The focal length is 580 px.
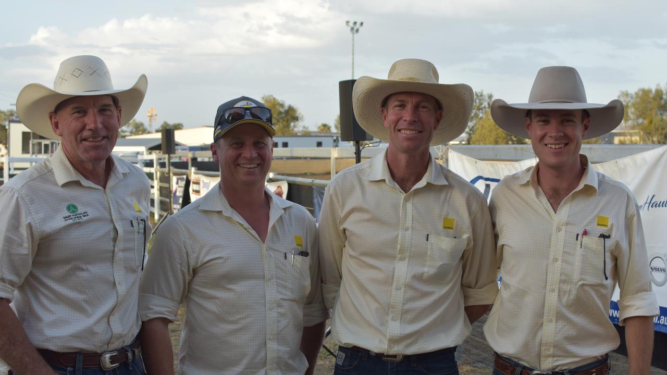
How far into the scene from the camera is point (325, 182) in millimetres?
6820

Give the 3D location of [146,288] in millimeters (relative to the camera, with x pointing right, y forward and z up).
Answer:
(-827, 2570, -449)

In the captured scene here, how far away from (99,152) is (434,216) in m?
1.53

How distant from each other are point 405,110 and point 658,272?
288 centimetres

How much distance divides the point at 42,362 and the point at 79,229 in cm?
53

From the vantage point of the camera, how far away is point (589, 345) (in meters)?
2.59

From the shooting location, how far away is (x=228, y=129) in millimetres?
2629

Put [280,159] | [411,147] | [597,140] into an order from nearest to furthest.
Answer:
1. [411,147]
2. [280,159]
3. [597,140]

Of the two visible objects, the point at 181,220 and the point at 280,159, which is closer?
the point at 181,220

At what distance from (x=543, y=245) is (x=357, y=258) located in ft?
2.81

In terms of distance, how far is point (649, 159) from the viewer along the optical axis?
468 cm

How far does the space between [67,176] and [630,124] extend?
160 feet

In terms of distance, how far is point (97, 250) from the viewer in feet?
7.93

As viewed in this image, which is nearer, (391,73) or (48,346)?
(48,346)

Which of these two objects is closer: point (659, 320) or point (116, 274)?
point (116, 274)

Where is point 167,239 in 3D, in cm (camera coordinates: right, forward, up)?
(-73, 254, -23)

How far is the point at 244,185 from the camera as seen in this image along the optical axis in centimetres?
269

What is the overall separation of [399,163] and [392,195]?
0.17 m

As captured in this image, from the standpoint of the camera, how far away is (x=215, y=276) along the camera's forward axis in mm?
2514

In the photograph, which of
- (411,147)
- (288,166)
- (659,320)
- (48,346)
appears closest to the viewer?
(48,346)

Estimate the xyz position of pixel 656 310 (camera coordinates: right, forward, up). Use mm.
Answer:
(1448, 2600, -552)

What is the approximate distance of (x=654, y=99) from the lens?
43.6 metres

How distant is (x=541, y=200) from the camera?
8.91 feet
